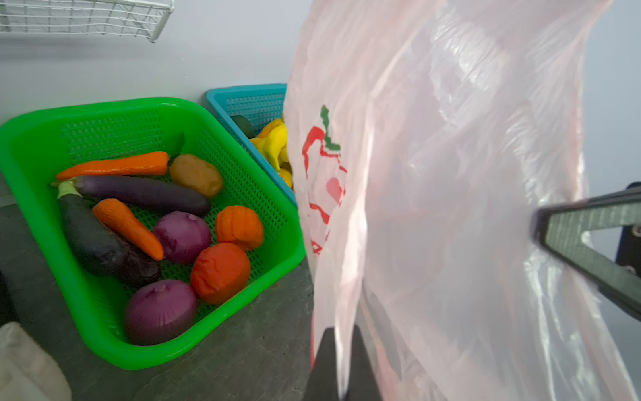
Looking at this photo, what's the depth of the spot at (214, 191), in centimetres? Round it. About 47 cm.
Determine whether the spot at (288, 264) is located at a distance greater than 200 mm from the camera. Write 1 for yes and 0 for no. 1
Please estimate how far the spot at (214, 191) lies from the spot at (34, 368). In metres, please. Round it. About 0.35 m.
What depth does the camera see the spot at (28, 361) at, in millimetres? About 138 mm.
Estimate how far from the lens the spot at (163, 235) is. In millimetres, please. About 375 mm.
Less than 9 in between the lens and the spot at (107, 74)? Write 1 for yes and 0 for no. 0
